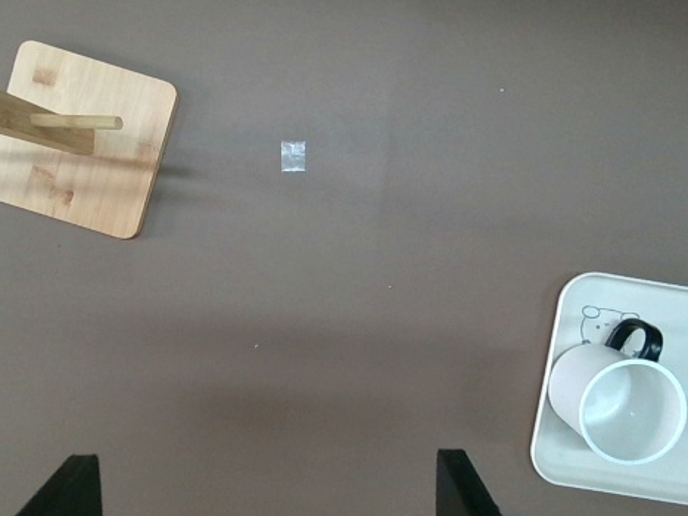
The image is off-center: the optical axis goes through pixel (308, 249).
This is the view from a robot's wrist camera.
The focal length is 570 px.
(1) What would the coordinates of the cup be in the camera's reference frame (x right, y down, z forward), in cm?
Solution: 32.2, 15.6, 58.0
